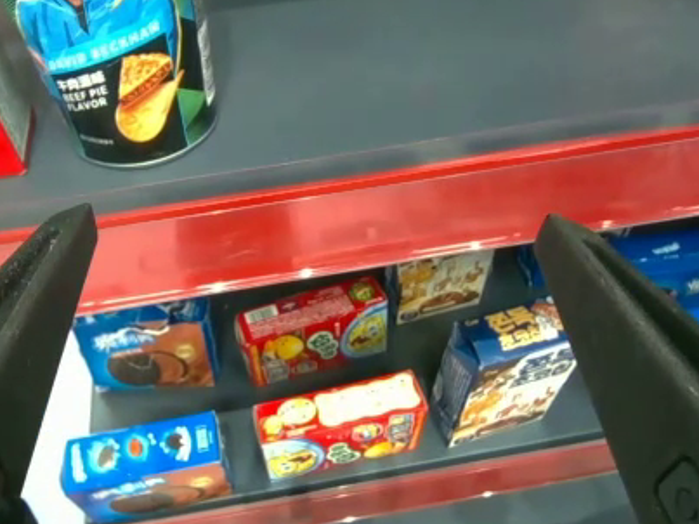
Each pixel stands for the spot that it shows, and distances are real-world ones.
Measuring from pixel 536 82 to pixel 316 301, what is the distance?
31.0cm

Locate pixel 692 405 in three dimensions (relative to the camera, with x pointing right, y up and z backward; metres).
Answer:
(0.048, -0.020, -0.087)

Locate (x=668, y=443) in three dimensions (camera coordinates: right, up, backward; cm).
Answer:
(4.7, -2.7, -9.1)

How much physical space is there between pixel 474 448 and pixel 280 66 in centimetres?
41.3

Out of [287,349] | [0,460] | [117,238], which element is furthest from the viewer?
[287,349]

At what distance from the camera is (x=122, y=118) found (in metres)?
0.200

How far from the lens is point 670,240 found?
568 millimetres

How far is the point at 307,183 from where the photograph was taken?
0.219 metres

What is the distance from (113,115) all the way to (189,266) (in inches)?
2.47

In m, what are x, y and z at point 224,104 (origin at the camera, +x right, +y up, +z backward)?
(-0.055, 0.068, -0.242)

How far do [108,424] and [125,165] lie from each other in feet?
1.275

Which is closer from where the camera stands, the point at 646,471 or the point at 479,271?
the point at 646,471

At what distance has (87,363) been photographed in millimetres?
509

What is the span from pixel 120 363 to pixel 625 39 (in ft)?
1.497

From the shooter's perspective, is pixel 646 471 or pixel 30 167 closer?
pixel 646 471

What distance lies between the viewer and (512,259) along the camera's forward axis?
0.697 meters

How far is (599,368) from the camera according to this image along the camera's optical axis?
11.0 centimetres

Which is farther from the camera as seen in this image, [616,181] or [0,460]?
[616,181]

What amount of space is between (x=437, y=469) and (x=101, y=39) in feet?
1.559

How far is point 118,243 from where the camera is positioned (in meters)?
0.204

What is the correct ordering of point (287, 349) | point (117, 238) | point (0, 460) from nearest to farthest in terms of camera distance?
point (0, 460) < point (117, 238) < point (287, 349)

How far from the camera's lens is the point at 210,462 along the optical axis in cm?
44.2

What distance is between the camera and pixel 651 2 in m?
0.313
